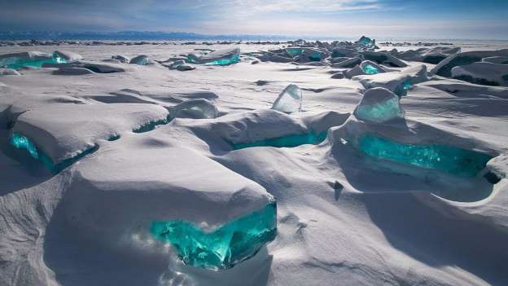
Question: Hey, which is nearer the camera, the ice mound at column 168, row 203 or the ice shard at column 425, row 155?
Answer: the ice mound

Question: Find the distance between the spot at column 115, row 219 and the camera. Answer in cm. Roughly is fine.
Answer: 184 cm

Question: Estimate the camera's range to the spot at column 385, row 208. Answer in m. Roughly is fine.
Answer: 2.25 m

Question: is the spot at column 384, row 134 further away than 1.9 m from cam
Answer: yes

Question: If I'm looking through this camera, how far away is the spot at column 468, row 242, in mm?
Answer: 1954 mm

